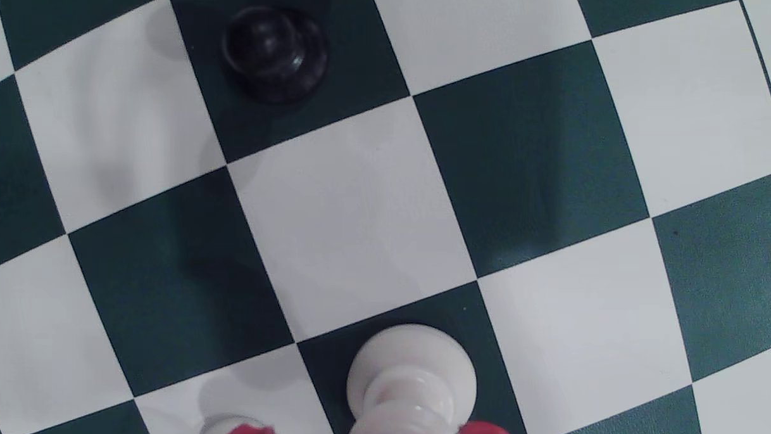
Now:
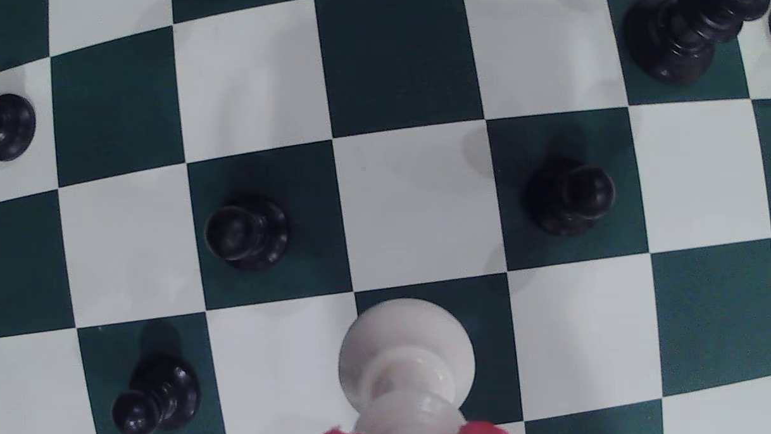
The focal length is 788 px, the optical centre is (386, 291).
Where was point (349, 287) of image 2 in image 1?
[61, 230]
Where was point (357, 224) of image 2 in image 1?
[53, 156]
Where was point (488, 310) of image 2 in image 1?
[217, 216]
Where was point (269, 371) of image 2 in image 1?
[13, 343]
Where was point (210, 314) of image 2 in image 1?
out of view
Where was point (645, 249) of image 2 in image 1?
[403, 92]
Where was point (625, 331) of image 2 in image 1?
[401, 202]
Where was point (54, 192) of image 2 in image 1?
out of view
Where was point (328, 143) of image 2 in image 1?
[9, 78]
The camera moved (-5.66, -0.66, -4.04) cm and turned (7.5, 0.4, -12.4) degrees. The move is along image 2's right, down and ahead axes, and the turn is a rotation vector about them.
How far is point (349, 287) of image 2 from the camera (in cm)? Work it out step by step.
Same point in image 1: (61, 230)
Lens distortion: too large to triangulate
Depth by eye: about 18.9 cm
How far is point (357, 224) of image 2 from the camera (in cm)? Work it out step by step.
Same point in image 1: (53, 156)
Lens distortion: too large to triangulate
Depth by eye: about 18.8 cm
